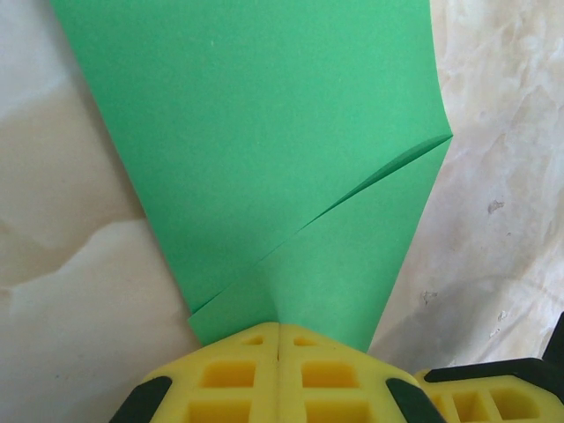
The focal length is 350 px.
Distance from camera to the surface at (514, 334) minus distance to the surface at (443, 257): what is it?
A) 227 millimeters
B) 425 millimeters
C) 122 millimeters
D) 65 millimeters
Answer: D
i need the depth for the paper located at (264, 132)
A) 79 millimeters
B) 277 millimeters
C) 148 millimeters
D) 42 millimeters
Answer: A
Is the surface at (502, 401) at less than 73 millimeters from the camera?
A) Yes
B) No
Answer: B
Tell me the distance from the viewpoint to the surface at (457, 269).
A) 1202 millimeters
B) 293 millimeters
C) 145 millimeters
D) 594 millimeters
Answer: C
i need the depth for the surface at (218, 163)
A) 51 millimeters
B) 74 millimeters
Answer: B
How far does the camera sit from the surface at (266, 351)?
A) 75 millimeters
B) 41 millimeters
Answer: A
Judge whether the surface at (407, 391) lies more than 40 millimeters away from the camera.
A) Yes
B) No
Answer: A
